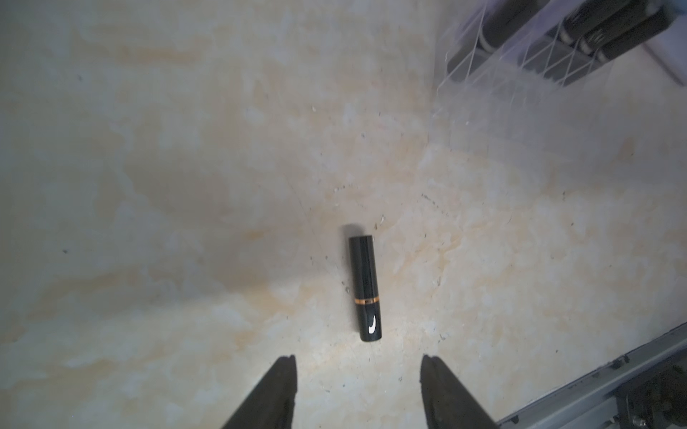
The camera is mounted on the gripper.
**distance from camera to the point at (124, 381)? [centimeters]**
15.1 centimeters

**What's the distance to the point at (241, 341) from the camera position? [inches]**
6.8 inches

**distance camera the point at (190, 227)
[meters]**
0.166 meters

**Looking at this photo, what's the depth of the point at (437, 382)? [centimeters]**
7.6 centimeters

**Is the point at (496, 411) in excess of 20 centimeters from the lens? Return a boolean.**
True

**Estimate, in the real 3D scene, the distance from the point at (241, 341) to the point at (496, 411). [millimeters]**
252 millimeters

